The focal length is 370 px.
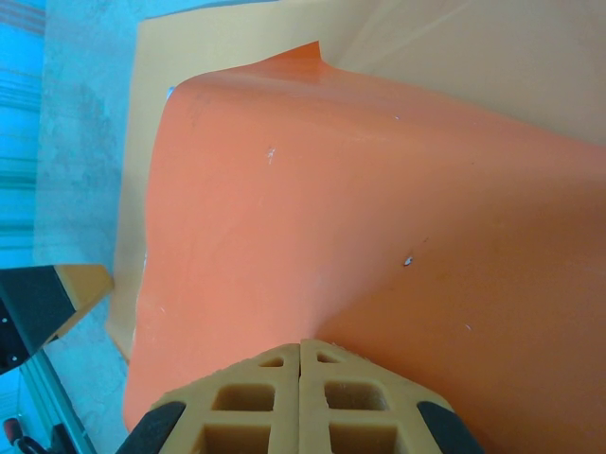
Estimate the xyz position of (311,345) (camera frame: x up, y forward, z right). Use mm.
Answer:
(-28, 87, 3)

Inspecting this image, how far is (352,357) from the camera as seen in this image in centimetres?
8.2

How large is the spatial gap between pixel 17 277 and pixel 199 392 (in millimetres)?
243

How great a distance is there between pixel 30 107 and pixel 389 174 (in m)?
0.613

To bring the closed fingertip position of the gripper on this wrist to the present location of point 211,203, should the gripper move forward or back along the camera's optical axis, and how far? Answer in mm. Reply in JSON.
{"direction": "forward", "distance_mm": 25}

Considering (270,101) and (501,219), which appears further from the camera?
(270,101)

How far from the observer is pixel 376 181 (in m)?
0.084

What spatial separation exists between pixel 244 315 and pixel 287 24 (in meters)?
0.153

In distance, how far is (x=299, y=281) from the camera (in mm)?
96

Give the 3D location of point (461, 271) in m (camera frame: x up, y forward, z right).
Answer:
(-0.009, 0.073, 0.032)

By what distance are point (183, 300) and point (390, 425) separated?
9.2 cm

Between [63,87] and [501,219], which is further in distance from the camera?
[63,87]

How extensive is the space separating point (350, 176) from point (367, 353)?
0.041m

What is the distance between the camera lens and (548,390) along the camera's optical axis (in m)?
0.063

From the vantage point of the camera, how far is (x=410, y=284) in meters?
0.079

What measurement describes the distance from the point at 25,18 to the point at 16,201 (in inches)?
9.90

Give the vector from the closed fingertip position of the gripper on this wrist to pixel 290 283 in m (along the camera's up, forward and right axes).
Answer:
(0.018, 0.005, -0.003)

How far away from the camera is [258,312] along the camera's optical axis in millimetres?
107

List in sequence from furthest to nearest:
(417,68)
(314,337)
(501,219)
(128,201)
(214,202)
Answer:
(128,201) > (417,68) > (214,202) > (314,337) > (501,219)

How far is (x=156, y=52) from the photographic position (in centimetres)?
28.4

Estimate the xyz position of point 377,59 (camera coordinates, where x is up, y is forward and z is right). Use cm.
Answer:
(7.0, 15.6, 3.2)

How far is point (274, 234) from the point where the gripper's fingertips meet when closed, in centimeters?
3.3

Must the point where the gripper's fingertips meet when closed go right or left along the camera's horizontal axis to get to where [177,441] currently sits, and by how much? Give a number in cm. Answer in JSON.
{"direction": "left", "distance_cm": 1.9}

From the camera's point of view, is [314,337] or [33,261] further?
[33,261]

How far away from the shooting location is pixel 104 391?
0.377 meters

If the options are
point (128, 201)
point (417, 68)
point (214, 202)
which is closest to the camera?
point (214, 202)

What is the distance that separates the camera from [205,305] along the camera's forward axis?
123mm
